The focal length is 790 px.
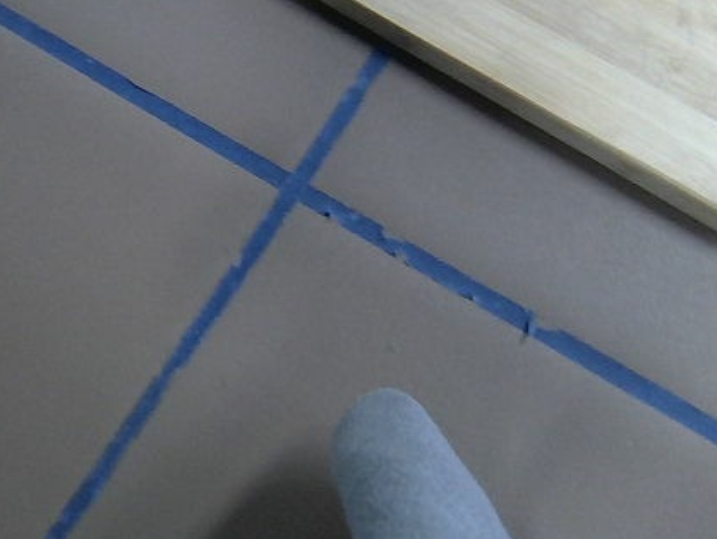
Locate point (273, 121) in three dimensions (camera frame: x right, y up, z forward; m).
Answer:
(-0.041, 0.072, 0.387)

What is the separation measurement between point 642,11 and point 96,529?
34.0 centimetres

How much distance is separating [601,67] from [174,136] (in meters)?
0.201

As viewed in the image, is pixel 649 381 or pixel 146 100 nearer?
pixel 649 381

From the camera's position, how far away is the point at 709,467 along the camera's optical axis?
346mm

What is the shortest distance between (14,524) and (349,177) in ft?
0.731

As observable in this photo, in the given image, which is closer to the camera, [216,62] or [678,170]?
[678,170]

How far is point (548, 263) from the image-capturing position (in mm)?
368

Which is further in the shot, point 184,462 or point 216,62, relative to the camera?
point 216,62

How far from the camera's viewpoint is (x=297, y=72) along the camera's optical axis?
0.393m

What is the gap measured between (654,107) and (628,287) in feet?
0.263

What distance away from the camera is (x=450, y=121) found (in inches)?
15.15

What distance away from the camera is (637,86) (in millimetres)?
370

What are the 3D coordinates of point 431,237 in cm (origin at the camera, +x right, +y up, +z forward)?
(3.3, 1.4, 37.1)

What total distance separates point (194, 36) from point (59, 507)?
9.34 inches

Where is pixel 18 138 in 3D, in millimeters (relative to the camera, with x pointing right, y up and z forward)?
(-171, 66, 389)

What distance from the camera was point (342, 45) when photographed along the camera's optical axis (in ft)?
1.298

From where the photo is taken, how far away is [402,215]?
1.228ft

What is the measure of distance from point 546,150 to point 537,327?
0.083m

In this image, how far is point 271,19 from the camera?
1.313 feet

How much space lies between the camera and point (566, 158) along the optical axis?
0.379 m
